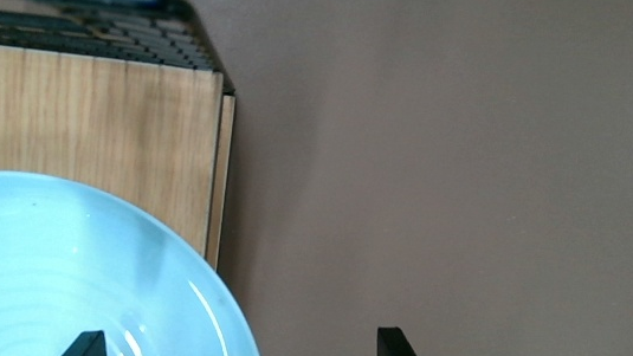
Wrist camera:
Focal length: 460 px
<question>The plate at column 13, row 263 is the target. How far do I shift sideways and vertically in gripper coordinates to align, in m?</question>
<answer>Left: 0.086 meters / up: 0.024 meters.</answer>
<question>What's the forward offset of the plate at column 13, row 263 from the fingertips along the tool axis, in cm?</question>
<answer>About 1.1 centimeters.</answer>
